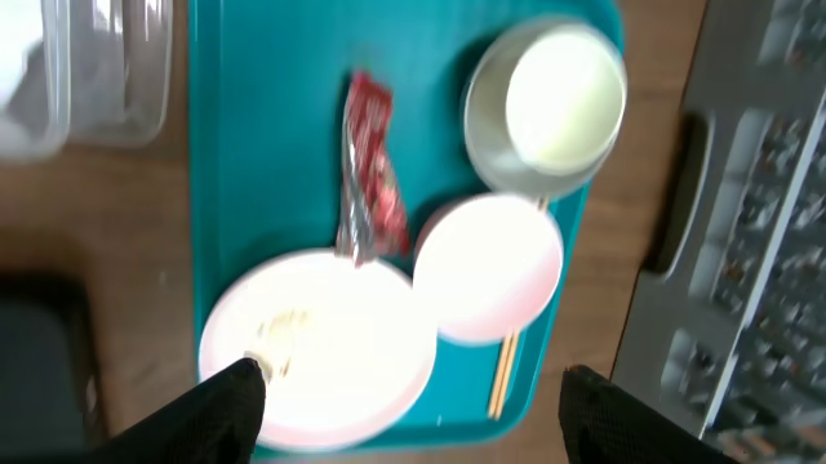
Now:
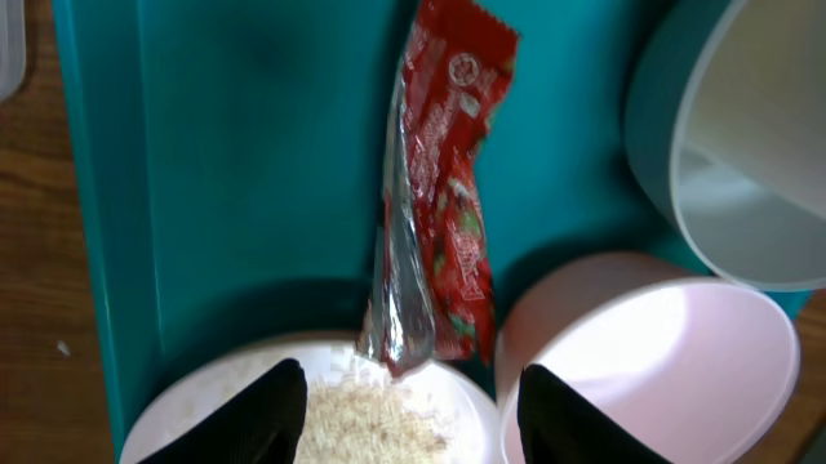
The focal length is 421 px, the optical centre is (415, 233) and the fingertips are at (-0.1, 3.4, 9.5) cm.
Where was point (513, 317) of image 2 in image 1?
[419, 236]
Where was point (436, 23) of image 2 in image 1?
[359, 86]
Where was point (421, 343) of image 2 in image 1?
[369, 248]
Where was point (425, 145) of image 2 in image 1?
[359, 144]
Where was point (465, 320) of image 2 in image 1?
[392, 235]
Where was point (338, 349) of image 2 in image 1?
[325, 254]
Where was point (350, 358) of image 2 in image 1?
[331, 259]
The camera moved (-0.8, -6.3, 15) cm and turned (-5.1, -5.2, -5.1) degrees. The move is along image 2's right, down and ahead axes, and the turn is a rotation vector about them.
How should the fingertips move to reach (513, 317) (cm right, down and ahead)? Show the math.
Same point in image 1: (419, 236)
Lens distortion: small
Corrected for the turn = (419, 236) rotated by (5.1, 5.2, 5.1) degrees = (459, 200)
Disparity in y = 200 - 317 = -117 px
Pixels from centre = 200 - 233 = -33 px
Depth = (focal length × move down - pixels from centre × move ahead) / disparity = (421 × (-6.3) - (-33) × 15) / (-117) = (-2652.3 - (-495)) / (-117) = -2157.3 / (-117) = 18.4 cm
Right of the camera = (x - centre x) × depth / focal length = (513 - 415) × 18.4 / 421 = 4.3 cm
Down from the camera = (y - centre y) × depth / focal length = (317 - 233) × 18.4 / 421 = 3.7 cm
From the fingertips = (right, down, depth) - fingertips = (4.3, 3.7, 18.4) - (-0.1, 3.4, 9.5) = (4.4, 0.3, 8.9) cm
Would the fingertips close on that exact spot? no
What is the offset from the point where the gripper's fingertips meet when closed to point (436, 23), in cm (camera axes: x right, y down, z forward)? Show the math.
Same point in image 1: (359, 86)
Lens distortion: small
Corrected for the turn = (359, 86) rotated by (5.1, 5.2, 5.1) degrees = (412, 41)
Disparity in x = 412 - 436 = -24 px
Pixels from centre = 412 - 415 = -3 px
Depth = (focal length × move right - pixels from centre × move ahead) / disparity = (421 × (-0.8) - (-3) × 15) / (-24) = (-336.8 - (-45)) / (-24) = -291.8 / (-24) = 12.2 cm
Right of the camera = (x - centre x) × depth / focal length = (436 - 415) × 12.2 / 421 = 0.6 cm
Down from the camera = (y - centre y) × depth / focal length = (23 - 233) × 12.2 / 421 = -6.1 cm
From the fingertips = (right, down, depth) - fingertips = (0.6, -6.1, 12.2) - (-0.1, 3.4, 9.5) = (0.7, -9.5, 2.7) cm
Would the fingertips close on that exact spot? no
